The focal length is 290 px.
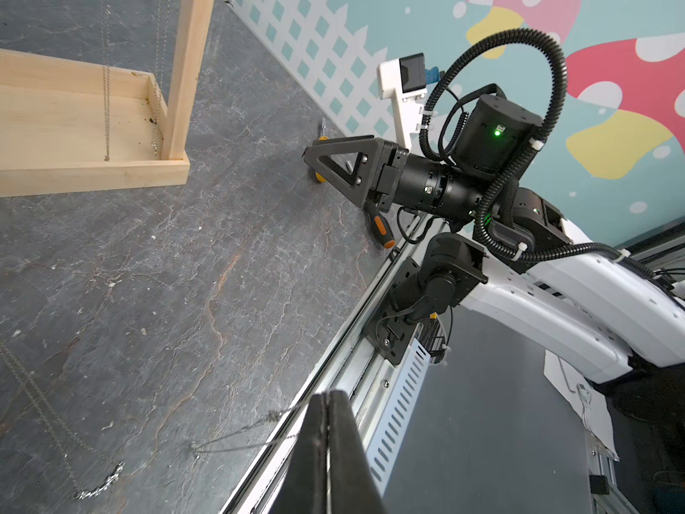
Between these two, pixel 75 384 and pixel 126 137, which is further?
pixel 126 137

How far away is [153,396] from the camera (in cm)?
25.3

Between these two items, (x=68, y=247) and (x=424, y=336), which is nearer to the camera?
(x=68, y=247)

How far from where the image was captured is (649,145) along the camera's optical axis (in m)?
0.50

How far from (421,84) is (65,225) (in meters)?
0.39

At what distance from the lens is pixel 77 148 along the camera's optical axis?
305 mm

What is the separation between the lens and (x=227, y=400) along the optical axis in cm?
28.6

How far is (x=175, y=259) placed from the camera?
0.32m

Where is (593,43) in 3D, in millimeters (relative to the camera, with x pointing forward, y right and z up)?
(469, 391, 315)

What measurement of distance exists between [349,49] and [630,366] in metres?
0.70

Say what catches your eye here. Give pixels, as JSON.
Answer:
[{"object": "thin silver necklace", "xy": [272, 416]}]

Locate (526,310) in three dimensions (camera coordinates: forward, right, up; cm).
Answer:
(37.6, 22.7, -6.1)

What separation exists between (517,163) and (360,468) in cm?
29.9

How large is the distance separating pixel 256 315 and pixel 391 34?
587 millimetres

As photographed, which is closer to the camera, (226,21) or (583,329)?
(583,329)

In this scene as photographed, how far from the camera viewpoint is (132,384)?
0.25 metres

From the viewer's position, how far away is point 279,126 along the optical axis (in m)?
0.54

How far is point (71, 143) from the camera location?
30.3cm
